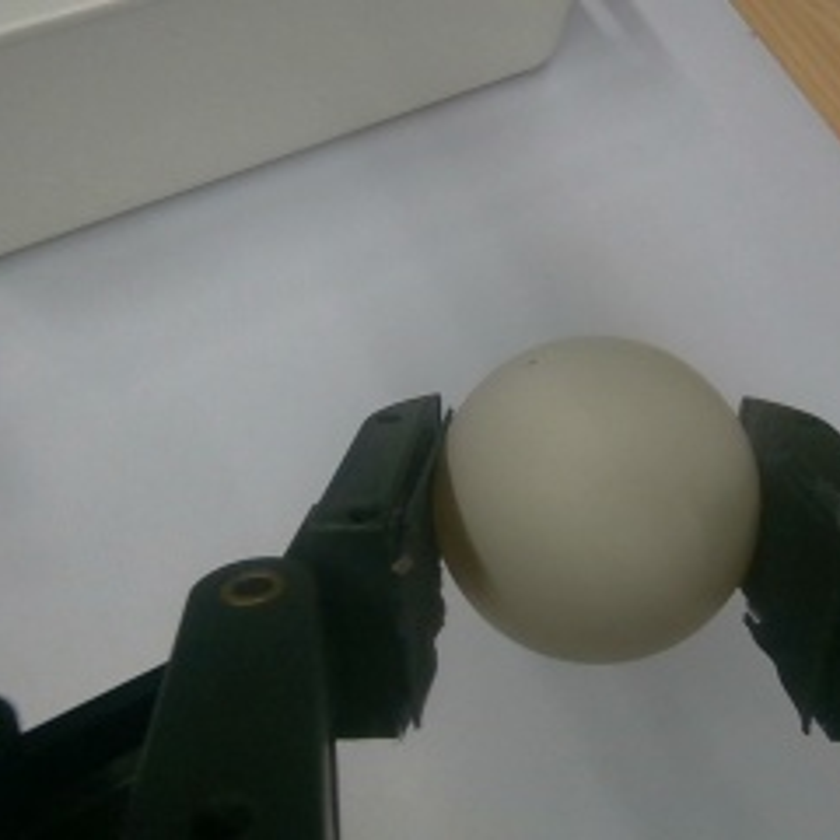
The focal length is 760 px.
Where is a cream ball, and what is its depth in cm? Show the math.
Location: (596, 502)
Edges: (453, 500), (757, 500)
Size in the image = 757 − 453 = 304 px
Real size ≈ 3.6 cm
Depth = focal length × real size ÷ size in the image = 760 × 3.6 ÷ 304 = 9.0 cm
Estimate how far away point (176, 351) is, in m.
0.271
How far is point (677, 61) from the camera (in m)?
0.349
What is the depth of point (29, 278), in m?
0.271
